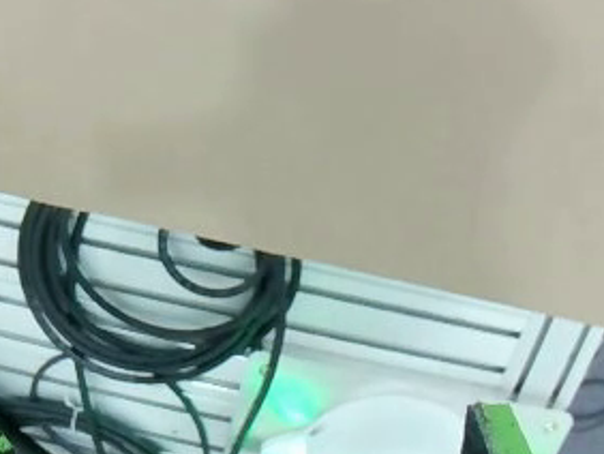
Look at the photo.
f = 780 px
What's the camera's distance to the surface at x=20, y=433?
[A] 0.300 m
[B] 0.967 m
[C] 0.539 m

C

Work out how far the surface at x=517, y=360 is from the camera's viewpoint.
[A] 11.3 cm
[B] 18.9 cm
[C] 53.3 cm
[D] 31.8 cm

C

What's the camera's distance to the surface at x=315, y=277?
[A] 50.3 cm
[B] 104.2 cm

A

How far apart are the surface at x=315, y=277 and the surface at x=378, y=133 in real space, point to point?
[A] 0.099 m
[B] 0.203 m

B

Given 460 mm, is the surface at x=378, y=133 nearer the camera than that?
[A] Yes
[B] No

A

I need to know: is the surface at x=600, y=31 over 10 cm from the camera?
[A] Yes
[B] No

A

